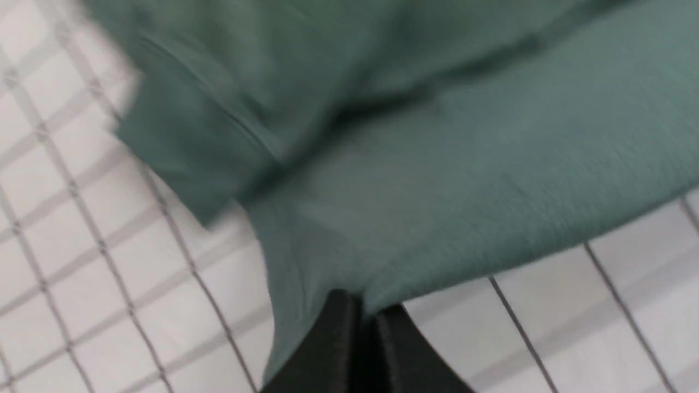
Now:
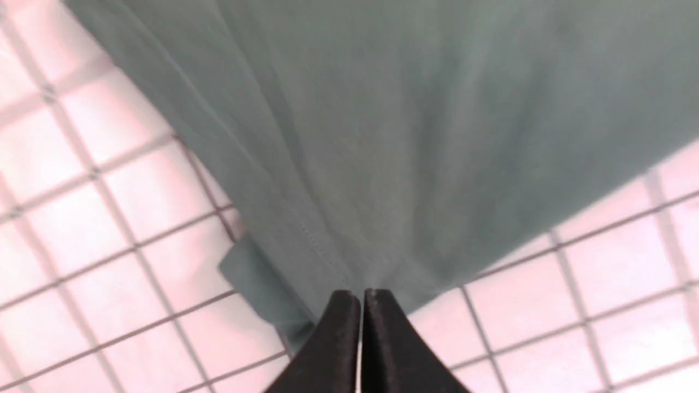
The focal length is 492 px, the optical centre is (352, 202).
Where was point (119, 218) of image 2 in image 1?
[30, 111]
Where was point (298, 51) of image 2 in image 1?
out of view
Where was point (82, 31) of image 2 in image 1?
out of view
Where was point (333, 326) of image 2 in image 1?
on the gripper
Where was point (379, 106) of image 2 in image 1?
out of view
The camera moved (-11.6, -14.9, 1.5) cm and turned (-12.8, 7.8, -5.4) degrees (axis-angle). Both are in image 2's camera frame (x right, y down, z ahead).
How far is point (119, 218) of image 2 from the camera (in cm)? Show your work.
Same point in image 1: (30, 111)
Lens distortion: small
With the camera's turn undone = (30, 111) rotated by (12.8, -7.8, 5.4) degrees = (-91, -69)
Shift in y = -69 − 218 = -287 px
Pixels from centre = -69 − 202 = -271 px
Depth = (focal length × move down − pixels from centre × move ahead) / shift = (492 × (-14.9) − (-271) × 1.5) / (-287) = (-7330.8 − (-406.5)) / (-287) = -6924.3 / (-287) = 24.1 cm
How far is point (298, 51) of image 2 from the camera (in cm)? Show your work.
Same point in image 1: out of view, so can't triangulate
Depth by eye ≈ 21.7 cm
